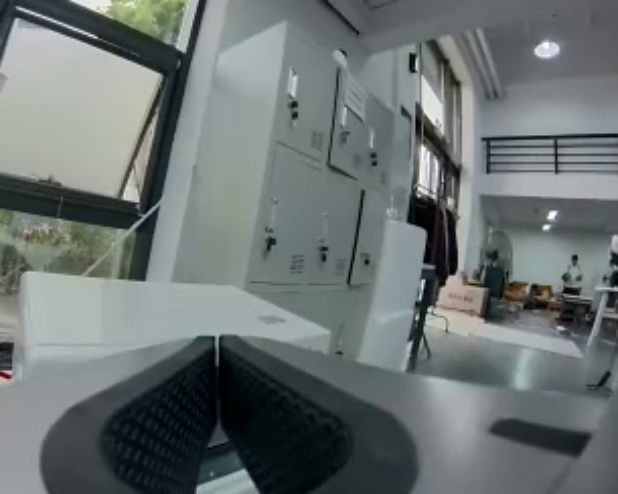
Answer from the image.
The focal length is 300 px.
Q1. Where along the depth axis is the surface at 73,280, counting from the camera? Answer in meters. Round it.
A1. 0.38 meters

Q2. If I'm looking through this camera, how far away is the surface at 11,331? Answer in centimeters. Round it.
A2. 93 centimeters

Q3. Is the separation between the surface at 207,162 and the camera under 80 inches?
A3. yes

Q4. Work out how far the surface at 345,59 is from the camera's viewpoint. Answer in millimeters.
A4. 1223 millimeters

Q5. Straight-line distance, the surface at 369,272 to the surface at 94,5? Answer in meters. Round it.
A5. 1.88 meters

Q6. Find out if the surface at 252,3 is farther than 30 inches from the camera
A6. yes

